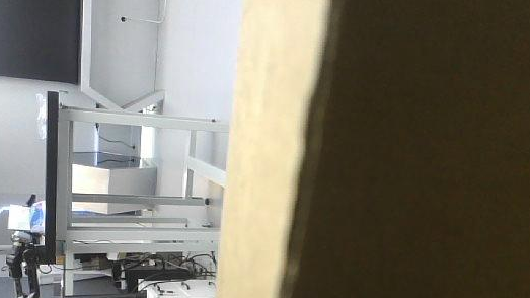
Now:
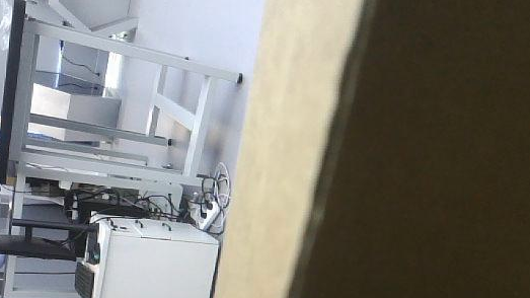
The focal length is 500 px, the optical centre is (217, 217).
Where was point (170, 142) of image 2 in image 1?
[207, 201]
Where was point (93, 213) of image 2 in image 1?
[140, 280]
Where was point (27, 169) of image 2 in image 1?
[76, 246]
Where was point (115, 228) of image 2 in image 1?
[162, 293]
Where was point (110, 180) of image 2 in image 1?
[155, 246]
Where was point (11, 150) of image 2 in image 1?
[57, 230]
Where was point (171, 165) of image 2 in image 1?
[211, 224]
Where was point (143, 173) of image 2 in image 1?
[185, 235]
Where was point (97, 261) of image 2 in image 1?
out of view
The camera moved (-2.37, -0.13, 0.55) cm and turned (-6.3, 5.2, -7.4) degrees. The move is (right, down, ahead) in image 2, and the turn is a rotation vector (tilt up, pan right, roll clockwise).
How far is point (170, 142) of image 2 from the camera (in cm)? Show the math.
Same point in image 1: (207, 201)
Lens distortion: small
With the camera's turn undone = (207, 201) rotated by (6.3, -5.2, 7.4) degrees = (167, 141)
Shift in x = 167 - 170 = -3 px, too small to triangulate
Estimated depth: about 348.6 cm
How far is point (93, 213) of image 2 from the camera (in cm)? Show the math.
Same point in image 1: (140, 280)
Lens distortion: small
With the camera's turn undone = (140, 280) rotated by (6.3, -5.2, 7.4) degrees = (89, 212)
Shift in x = 89 - 93 = -4 px, too small to triangulate
Estimated depth: about 283.8 cm
